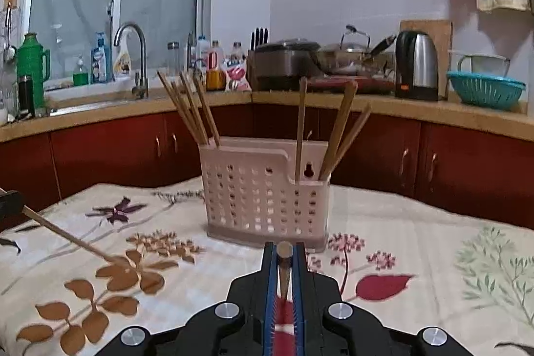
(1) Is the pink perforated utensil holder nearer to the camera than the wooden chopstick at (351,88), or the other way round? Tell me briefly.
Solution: That would be the wooden chopstick.
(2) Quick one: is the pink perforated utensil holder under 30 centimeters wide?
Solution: Yes
